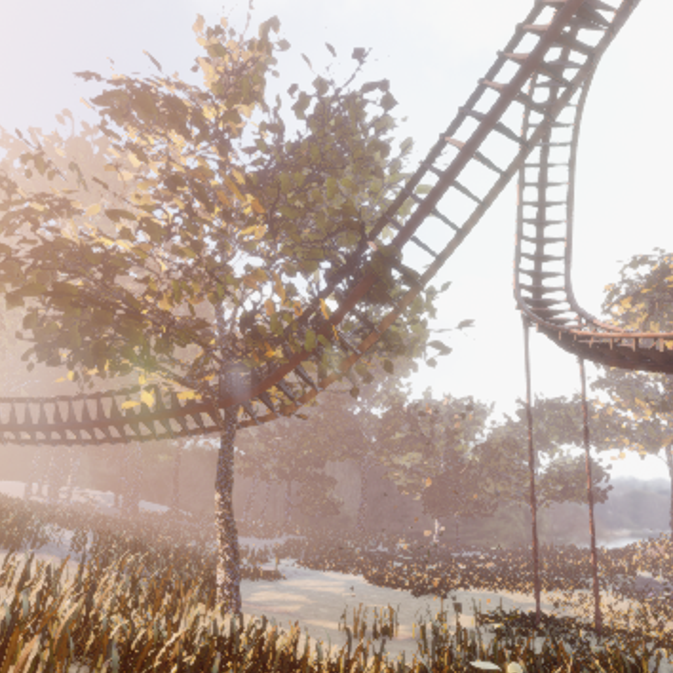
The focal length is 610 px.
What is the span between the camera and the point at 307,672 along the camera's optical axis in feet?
39.8

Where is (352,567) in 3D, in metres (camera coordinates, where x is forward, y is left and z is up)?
(38.92, -0.91, -15.12)

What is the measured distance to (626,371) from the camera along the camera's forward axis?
82.3 meters

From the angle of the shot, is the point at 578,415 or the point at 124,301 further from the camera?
the point at 578,415

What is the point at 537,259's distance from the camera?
92.5 feet

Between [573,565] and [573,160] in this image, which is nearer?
[573,160]

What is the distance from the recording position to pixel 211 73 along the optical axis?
24420mm

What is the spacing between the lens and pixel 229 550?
20037 millimetres

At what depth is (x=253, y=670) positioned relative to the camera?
12.3m

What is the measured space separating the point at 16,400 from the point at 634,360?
25384 millimetres

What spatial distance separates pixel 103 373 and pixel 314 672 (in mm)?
16993

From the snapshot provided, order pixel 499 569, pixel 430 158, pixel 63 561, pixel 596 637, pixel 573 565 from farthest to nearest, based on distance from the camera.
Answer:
pixel 573 565, pixel 499 569, pixel 596 637, pixel 430 158, pixel 63 561

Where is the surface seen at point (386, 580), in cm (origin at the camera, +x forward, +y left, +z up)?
(3157, -254, -1293)

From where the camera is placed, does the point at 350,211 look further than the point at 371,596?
No

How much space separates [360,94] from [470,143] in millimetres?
7566

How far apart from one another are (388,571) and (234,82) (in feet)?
98.3

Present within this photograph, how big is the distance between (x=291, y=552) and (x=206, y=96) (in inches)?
1698

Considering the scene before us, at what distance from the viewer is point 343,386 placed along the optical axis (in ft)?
257

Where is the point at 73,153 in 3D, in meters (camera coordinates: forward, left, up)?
(63.68, 28.10, 19.25)

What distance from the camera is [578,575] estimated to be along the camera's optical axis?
41143 millimetres

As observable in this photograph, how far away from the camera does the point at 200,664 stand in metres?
10.7

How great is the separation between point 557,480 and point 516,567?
33239 mm

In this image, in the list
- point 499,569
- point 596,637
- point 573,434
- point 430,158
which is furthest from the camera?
point 573,434
